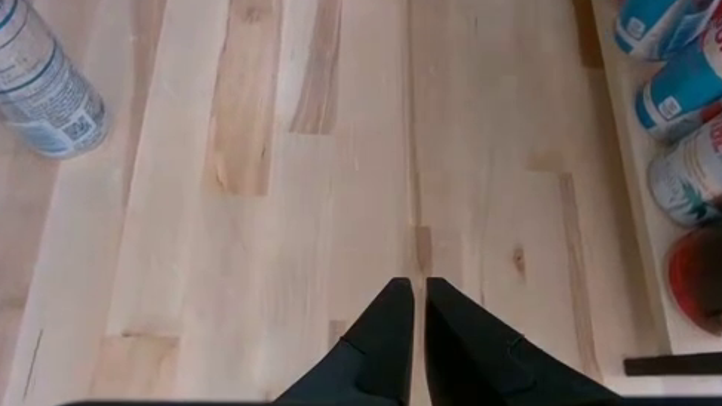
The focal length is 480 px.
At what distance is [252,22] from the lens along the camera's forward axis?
371 millimetres

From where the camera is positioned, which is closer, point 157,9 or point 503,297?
point 503,297

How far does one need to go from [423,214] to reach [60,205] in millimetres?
233

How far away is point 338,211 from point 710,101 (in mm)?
231

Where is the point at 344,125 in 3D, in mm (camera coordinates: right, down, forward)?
(-11, -55, 348)

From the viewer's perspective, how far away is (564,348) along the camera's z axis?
1.005 ft

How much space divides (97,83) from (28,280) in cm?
13.9

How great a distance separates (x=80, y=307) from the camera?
0.288m

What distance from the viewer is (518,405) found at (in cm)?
5.4

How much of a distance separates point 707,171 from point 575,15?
208 mm

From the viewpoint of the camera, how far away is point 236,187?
1.061ft

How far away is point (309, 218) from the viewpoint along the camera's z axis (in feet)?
1.053

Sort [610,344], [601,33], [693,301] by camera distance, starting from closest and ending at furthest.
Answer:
[693,301] → [610,344] → [601,33]

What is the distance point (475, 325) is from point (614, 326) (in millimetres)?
288

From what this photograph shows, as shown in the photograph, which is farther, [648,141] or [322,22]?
[322,22]

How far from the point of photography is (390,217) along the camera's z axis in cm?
32.7

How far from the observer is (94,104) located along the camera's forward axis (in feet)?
1.009

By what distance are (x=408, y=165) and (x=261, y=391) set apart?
0.176 meters

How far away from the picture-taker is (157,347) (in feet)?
0.933

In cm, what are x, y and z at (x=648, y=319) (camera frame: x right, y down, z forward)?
(19.7, 8.0, 31.8)

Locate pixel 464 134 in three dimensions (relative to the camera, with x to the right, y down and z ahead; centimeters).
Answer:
(7.7, -5.1, 35.6)

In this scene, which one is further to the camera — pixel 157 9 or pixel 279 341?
pixel 157 9

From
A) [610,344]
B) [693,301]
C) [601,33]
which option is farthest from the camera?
[601,33]
